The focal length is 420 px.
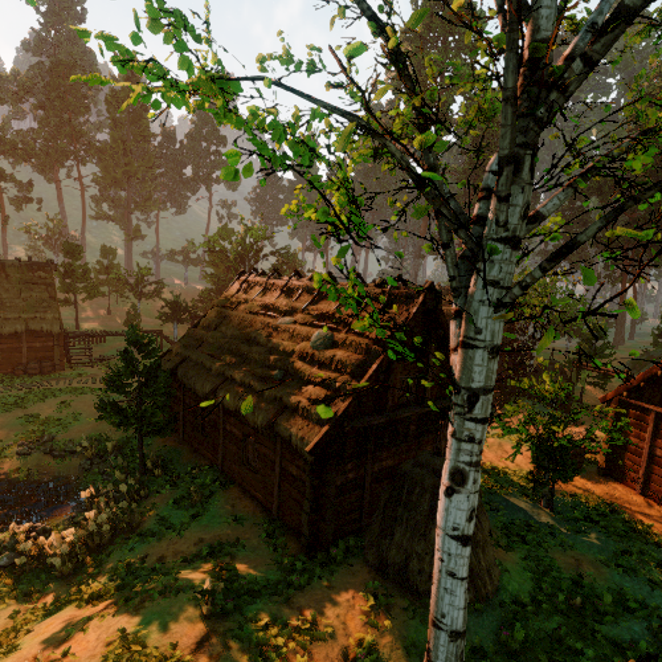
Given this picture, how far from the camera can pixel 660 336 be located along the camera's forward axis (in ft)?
141

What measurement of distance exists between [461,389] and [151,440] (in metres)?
18.2

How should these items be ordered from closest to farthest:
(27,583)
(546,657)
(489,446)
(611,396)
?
(546,657) < (27,583) < (611,396) < (489,446)

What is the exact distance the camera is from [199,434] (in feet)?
60.5

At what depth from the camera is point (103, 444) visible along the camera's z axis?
67.0 ft

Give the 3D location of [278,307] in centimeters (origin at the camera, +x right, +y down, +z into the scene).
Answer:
(-225, -97, 1822)

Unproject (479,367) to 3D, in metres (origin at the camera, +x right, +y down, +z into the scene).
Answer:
(2.05, 0.51, 5.84)

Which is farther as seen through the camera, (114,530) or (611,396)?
(611,396)

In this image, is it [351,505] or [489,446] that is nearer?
[351,505]

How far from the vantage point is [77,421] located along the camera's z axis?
22425 mm

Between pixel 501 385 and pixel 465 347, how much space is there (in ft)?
91.6

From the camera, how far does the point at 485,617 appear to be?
9.86m

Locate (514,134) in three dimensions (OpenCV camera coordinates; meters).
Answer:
(2.06, -2.20, 4.84)

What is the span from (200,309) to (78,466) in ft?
120

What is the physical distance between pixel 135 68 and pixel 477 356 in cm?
534

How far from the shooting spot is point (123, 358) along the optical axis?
1645cm

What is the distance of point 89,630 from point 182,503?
662 cm

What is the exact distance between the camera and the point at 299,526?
1300 centimetres

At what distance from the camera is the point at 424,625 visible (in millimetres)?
9162

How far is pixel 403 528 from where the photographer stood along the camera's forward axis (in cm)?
1035

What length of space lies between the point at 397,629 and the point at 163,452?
13.4m

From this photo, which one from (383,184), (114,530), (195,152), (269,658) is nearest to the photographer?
(269,658)

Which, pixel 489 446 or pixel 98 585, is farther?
pixel 489 446
